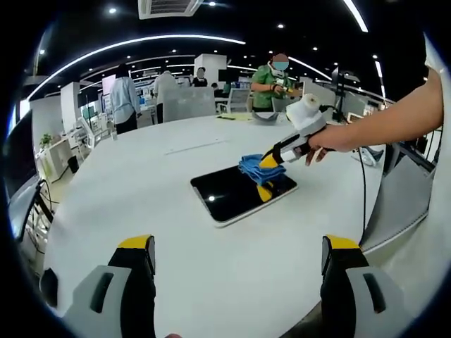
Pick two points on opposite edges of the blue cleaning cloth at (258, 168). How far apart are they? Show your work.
Actual size ≈ 10.0 cm
Edges: (242, 159), (275, 178)
Apparent size = sqrt((275 - 242)^2 + (178 - 159)^2) = 38 px
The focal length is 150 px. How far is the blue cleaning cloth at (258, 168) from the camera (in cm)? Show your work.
Depth = focal length * actual size / apparent size = 150 * 10.0 / 38 = 39.5 cm
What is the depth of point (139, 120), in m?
2.160
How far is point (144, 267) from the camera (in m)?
0.060
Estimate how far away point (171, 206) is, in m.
0.291
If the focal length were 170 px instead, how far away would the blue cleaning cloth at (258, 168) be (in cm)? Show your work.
Depth = focal length * actual size / apparent size = 170 * 10.0 / 38 = 44.7 cm
